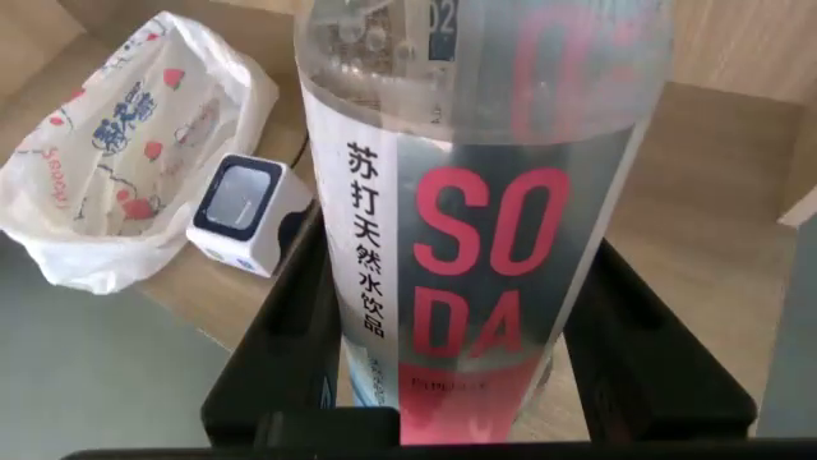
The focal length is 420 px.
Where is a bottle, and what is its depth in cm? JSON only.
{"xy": [480, 100], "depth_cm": 5.5}
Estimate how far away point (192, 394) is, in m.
1.242
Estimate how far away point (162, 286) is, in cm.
49.1
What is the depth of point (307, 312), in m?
0.085
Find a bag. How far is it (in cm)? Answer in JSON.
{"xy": [106, 174], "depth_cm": 55.7}
